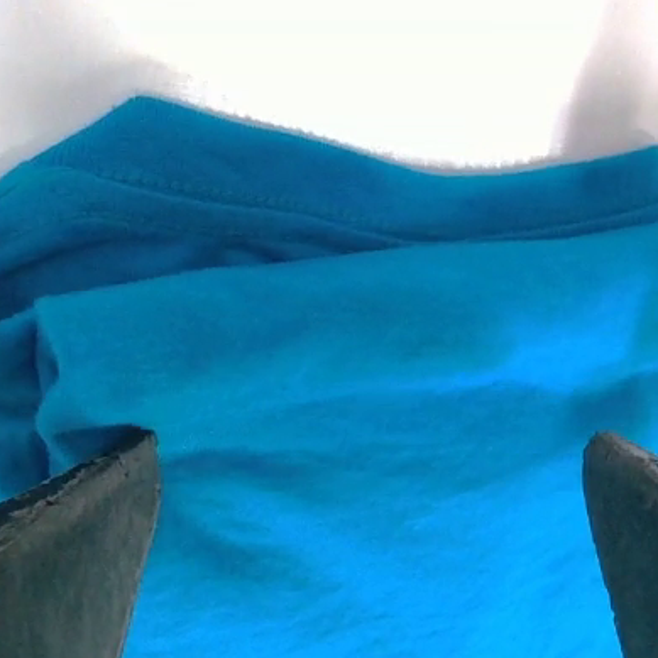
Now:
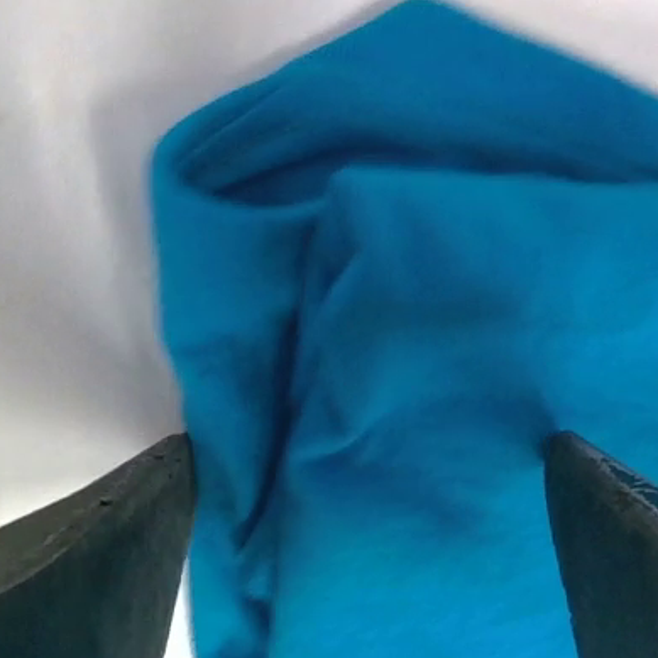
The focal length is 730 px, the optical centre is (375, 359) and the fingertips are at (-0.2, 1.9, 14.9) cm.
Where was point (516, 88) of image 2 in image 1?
[250, 170]
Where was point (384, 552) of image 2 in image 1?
[161, 596]
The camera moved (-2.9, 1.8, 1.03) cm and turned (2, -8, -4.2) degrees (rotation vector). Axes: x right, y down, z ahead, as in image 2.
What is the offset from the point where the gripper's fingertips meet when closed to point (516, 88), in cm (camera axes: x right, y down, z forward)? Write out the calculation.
In image 1: (250, 170)
Lens distortion: small
Corrected for the turn = (250, 170) rotated by (-2, 8, 4.2) degrees = (367, 194)
Disparity in x = 367 - 516 = -149 px
Pixels from centre = 367 - 375 = -8 px
Depth = (focal length * move right - pixels from centre * move ahead) / disparity = (730 * (-2.9) - (-8) * 1.03) / (-149) = (-2117 - (-8.24)) / (-149) = -2108.76 / (-149) = 14.2 cm
Right of the camera = (x - centre x) * depth / focal length = (516 - 375) * 14.2 / 730 = 2.7 cm
Down from the camera = (y - centre y) * depth / focal length = (88 - 359) * 14.2 / 730 = -5.3 cm
From the fingertips = (right, down, depth) - fingertips = (2.7, -5.3, 14.2) - (-0.2, 1.9, 14.9) = (2.9, -7.2, -0.7) cm
Is that point where the fingertips would close? no
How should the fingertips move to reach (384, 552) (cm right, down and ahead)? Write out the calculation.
In image 1: (161, 596)
Lens distortion: small
Corrected for the turn = (161, 596) rotated by (-2, 8, 4.2) degrees = (249, 604)
Disparity in x = 249 - 384 = -135 px
Pixels from centre = 249 - 375 = -126 px
Depth = (focal length * move right - pixels from centre * move ahead) / disparity = (730 * (-2.9) - (-126) * 1.03) / (-135) = (-2117 - (-129.78)) / (-135) = -1987.22 / (-135) = 14.7 cm
Right of the camera = (x - centre x) * depth / focal length = (384 - 375) * 14.7 / 730 = 0.2 cm
Down from the camera = (y - centre y) * depth / focal length = (552 - 359) * 14.7 / 730 = 3.9 cm
From the fingertips = (right, down, depth) - fingertips = (0.2, 3.9, 14.7) - (-0.2, 1.9, 14.9) = (0.4, 2.0, -0.2) cm
Is that point where the fingertips would close? maybe
